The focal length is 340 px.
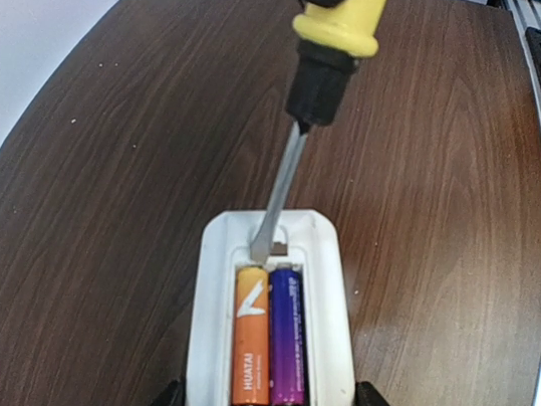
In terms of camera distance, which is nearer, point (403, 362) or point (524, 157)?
point (403, 362)

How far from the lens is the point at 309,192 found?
0.898 feet

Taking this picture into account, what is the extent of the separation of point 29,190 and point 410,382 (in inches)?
17.64

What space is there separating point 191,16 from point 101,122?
0.719 ft

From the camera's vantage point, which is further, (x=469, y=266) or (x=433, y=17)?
(x=433, y=17)

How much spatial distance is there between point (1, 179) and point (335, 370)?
506 millimetres

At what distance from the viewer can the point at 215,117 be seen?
13.17 inches

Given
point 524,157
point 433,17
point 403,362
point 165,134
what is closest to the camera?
point 403,362

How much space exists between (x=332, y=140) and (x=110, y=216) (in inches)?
8.64

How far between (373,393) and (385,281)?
15.8cm

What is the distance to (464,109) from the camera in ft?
0.938

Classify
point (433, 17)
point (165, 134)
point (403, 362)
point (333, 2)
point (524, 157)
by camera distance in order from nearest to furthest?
point (333, 2)
point (403, 362)
point (524, 157)
point (165, 134)
point (433, 17)

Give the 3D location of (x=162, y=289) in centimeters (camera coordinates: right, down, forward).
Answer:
(-8.7, 6.9, 25.6)

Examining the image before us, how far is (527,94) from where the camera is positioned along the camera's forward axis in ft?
0.926

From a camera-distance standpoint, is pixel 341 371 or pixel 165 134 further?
pixel 165 134

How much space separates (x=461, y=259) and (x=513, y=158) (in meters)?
0.118

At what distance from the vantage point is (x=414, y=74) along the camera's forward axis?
1.038ft

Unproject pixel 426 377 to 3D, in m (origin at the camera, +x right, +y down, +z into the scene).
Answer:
(0.106, 0.116, 0.190)

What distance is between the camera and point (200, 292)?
10.4cm

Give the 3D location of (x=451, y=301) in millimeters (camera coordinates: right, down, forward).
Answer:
(129, 69, 210)

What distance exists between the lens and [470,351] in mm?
191

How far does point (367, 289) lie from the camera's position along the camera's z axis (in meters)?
0.227

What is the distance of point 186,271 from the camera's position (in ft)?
0.852
